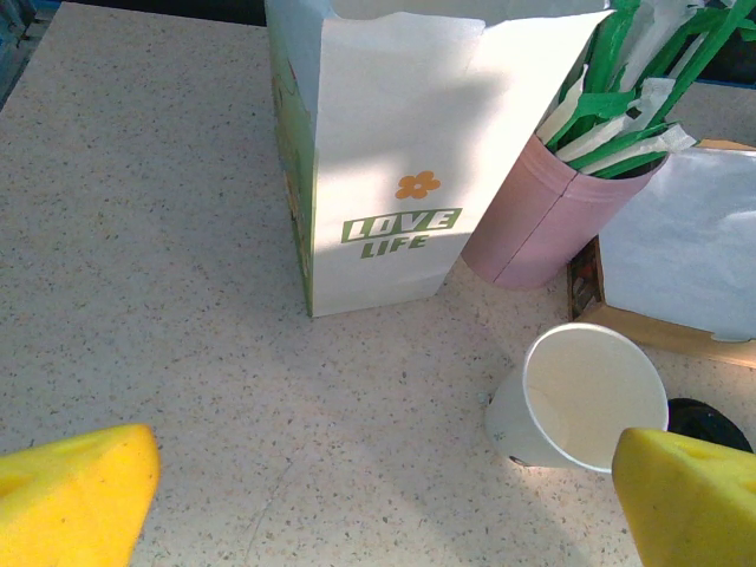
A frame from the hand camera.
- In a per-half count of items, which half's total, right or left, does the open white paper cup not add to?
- left
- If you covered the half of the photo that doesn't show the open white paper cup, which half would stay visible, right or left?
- right
